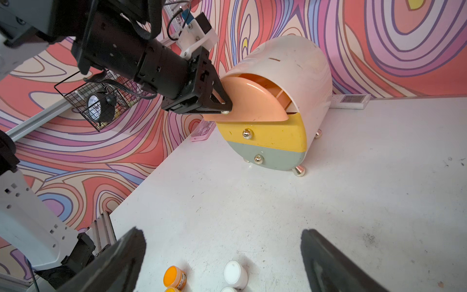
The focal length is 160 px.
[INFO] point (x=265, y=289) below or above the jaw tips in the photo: below
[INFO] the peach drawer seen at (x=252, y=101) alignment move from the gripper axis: 44 millimeters to the right / 26 millimeters up
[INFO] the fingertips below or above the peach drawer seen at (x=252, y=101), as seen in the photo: below
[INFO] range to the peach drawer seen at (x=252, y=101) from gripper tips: 226 millimeters
